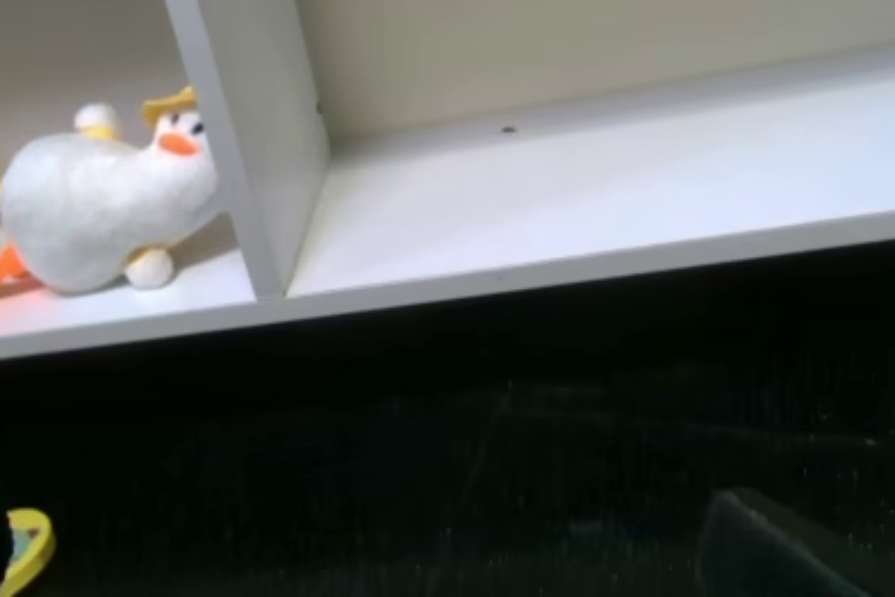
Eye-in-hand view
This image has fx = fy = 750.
Which way should the white duck plush be pushed to move it toward the middle of the photo, left or right?
1. right 2. left
Answer:
1. right
Measuring the gap starting at the gripper and ending at the white duck plush, which direction would the ruler point, from the camera's view, left or right?
1. left 2. right
Answer:
1. left
